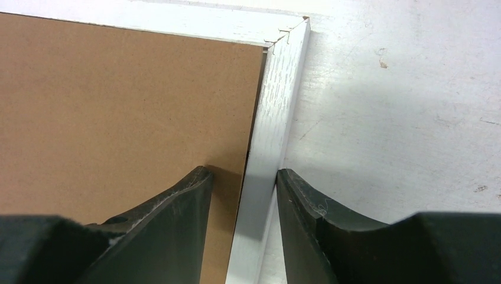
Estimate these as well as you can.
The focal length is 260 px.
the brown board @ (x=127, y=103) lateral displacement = left: 3 inches
